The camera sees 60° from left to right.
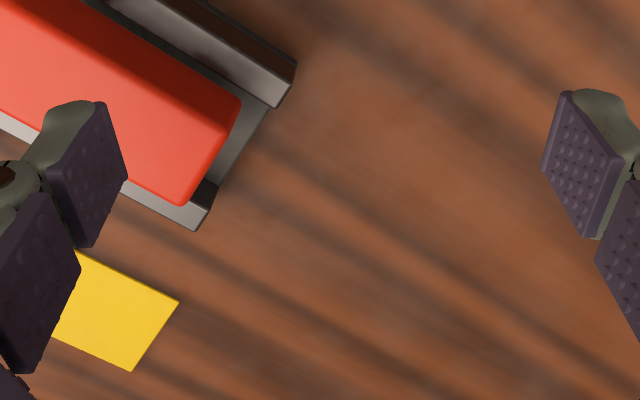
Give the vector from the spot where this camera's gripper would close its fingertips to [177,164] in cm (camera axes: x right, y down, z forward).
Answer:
(-6.2, 0.2, 9.1)

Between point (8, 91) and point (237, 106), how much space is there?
9.0cm

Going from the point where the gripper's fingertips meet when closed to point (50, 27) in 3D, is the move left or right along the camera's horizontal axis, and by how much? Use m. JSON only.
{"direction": "left", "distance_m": 0.102}

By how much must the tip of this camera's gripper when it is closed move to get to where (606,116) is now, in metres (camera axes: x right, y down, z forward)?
(0.058, -0.001, -0.019)

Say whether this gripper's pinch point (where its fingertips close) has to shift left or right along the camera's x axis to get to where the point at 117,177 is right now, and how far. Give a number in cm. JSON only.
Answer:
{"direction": "left", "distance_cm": 5.4}

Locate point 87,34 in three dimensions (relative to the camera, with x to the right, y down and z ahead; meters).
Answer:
(-0.090, -0.064, 0.216)

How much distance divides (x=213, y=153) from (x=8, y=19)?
88 mm

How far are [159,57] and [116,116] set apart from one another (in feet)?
0.113

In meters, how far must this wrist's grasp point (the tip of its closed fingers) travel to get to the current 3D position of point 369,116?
0.167

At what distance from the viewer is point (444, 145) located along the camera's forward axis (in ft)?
1.013

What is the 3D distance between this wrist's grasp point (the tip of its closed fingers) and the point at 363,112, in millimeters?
166

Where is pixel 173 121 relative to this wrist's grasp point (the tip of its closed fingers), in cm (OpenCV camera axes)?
(-6.1, -1.4, 8.2)

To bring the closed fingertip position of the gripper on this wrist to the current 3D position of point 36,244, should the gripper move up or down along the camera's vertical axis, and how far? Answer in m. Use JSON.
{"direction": "down", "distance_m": 0.025}

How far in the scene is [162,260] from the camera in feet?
1.166

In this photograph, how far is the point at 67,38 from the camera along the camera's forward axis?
0.207 meters

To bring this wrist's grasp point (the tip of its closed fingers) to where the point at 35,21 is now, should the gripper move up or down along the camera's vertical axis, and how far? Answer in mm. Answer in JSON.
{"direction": "up", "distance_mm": 48}

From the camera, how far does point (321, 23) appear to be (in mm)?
278

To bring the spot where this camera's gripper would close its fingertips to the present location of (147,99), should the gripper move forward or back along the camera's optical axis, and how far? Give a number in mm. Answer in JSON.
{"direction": "forward", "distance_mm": 78}

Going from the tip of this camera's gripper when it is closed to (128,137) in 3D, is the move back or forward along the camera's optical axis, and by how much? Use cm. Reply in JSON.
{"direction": "forward", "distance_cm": 8.6}

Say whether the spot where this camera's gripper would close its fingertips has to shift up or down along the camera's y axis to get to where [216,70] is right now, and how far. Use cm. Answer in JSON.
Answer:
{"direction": "up", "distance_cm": 4.2}
